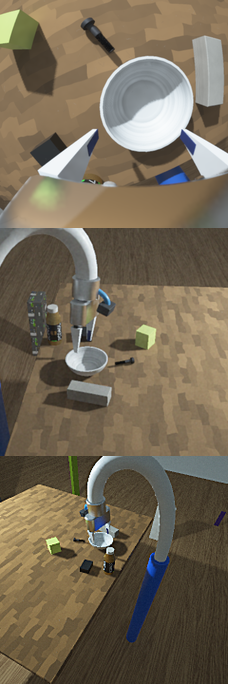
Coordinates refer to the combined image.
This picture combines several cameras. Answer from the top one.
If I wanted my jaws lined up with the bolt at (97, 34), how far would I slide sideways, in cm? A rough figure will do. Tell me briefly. Something like 5 cm left.
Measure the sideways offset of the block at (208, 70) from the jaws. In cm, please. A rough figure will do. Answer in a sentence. That's 10 cm right.
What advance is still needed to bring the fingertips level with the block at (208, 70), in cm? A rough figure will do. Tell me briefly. Roughly 5 cm ahead of the tips.
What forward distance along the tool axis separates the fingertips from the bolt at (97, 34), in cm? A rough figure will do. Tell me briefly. Looks like 4 cm.
